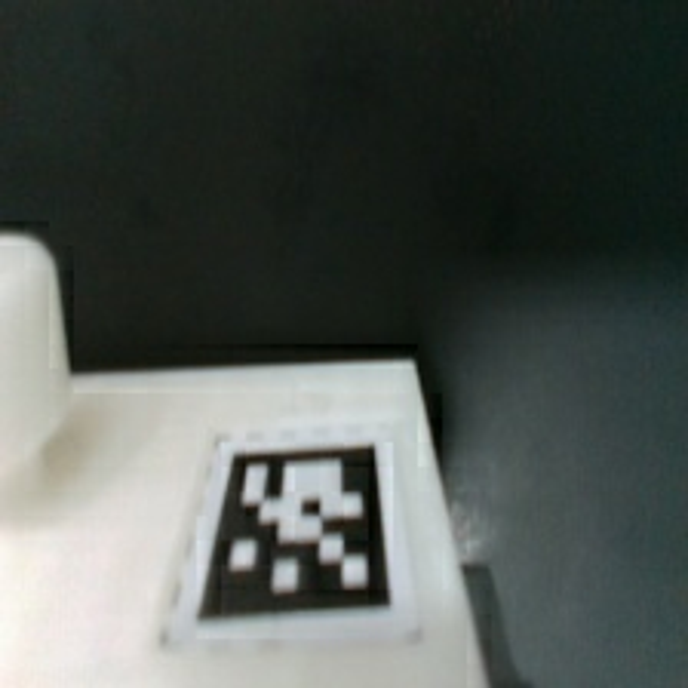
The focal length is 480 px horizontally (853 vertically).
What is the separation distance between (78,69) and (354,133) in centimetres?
4.3

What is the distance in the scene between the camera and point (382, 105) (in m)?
0.077

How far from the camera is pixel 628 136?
0.259 ft

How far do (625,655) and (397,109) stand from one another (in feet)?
0.260

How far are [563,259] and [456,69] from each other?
0.026m

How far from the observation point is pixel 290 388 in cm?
8.1

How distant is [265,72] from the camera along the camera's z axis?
0.076 m

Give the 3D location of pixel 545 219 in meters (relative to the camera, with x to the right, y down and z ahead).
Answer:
(0.033, -0.011, 0.081)

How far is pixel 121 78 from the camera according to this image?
2.97 inches

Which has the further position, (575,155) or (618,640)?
(618,640)

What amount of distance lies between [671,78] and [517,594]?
0.191 ft

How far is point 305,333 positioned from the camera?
84 millimetres

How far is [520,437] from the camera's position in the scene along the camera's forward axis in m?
0.090

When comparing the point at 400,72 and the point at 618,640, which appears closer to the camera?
the point at 400,72

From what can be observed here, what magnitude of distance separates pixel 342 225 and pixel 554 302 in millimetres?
38

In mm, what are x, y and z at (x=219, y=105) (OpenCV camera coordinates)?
(-20, -21, 76)

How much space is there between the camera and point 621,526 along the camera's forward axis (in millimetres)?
94

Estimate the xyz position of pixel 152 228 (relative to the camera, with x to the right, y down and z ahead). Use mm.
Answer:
(-32, -10, 80)

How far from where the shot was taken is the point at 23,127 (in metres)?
0.076

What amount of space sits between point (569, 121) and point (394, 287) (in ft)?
0.104

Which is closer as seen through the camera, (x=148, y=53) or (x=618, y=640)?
(x=148, y=53)
